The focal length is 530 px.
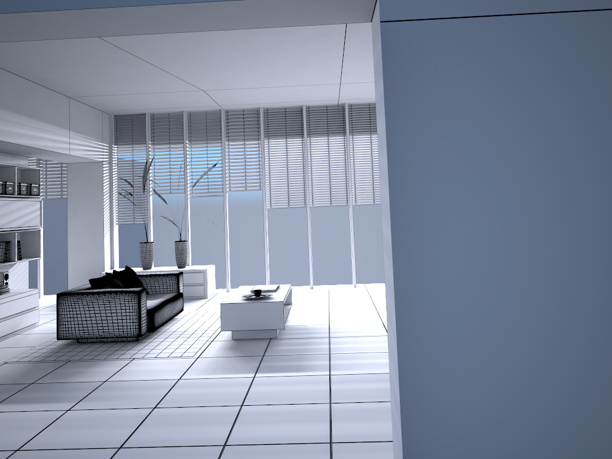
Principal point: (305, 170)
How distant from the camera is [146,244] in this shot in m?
8.38

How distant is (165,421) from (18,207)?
453 centimetres

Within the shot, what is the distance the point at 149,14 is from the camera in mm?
2372

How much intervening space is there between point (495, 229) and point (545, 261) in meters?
0.27

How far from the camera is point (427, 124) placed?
254cm

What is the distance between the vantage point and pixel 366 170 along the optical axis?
8.84m

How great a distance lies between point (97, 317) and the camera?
543cm

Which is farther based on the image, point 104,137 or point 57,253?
point 57,253

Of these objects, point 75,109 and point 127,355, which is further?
point 75,109

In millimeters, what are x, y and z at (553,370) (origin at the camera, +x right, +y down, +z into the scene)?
(1148, 926, 2441)

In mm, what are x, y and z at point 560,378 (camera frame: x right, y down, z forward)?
(1180, 958, 2438)

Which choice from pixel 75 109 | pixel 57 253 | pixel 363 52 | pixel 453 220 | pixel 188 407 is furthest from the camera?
pixel 57 253

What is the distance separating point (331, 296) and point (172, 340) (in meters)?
2.92

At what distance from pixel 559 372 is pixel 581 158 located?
101cm

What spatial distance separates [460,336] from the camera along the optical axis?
2469 mm

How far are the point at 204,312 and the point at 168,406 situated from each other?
3.34 meters

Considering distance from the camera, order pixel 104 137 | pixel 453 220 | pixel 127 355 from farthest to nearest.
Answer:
pixel 104 137, pixel 127 355, pixel 453 220

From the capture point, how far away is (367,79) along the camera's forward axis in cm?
726

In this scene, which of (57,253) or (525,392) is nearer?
(525,392)

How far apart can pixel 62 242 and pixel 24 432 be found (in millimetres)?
14044

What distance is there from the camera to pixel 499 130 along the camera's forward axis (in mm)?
2527

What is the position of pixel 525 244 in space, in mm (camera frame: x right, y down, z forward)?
(1036, 346, 2486)

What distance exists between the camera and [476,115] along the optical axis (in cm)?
254
